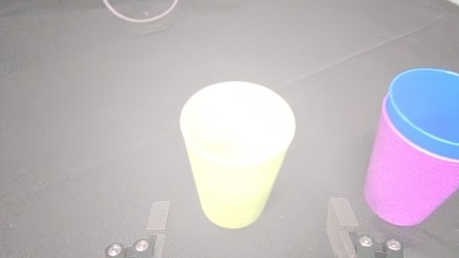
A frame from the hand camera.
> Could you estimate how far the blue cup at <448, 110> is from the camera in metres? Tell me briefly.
The blue cup at <448, 110> lies at roughly 0.244 m from the camera.
